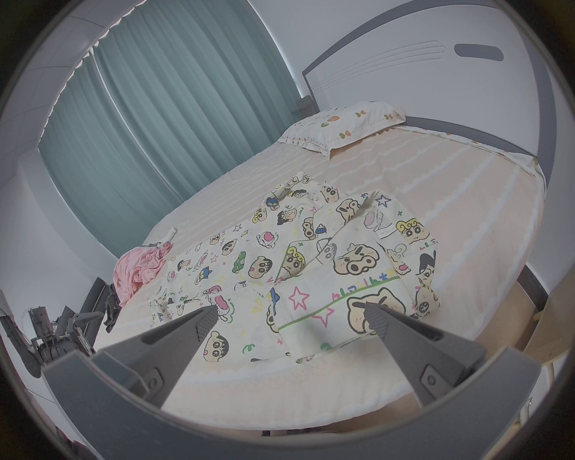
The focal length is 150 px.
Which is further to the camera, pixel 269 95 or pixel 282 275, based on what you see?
pixel 269 95

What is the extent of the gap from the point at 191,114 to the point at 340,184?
159.6 cm

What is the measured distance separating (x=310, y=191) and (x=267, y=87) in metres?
1.545

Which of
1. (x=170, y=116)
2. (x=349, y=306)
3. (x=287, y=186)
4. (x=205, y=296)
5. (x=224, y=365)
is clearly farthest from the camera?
(x=170, y=116)

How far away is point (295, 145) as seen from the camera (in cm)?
78.5

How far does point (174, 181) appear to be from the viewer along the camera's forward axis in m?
1.372

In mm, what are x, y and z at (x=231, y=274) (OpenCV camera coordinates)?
(-113, 91, 297)

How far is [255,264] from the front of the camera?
0.906 ft

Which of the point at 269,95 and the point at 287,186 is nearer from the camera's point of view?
the point at 287,186

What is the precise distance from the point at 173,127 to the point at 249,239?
5.264 ft

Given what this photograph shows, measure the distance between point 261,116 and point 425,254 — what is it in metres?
1.714

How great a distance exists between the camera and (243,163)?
1186 millimetres

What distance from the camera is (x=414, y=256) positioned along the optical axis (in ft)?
0.490

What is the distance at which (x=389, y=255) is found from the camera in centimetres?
16.5

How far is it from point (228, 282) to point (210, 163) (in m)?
1.520

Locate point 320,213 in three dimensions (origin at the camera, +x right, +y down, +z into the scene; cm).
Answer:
(6.1, -2.9, 27.5)

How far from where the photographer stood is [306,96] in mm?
1137

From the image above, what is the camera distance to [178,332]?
0.050 meters

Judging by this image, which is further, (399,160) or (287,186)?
(287,186)

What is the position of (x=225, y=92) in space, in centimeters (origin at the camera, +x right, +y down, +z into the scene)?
(-57.1, -127.2, 107.6)

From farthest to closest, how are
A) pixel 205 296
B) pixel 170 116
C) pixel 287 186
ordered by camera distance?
pixel 170 116, pixel 287 186, pixel 205 296

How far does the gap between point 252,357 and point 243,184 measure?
27.24 inches

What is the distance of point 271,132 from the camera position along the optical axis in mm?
1453
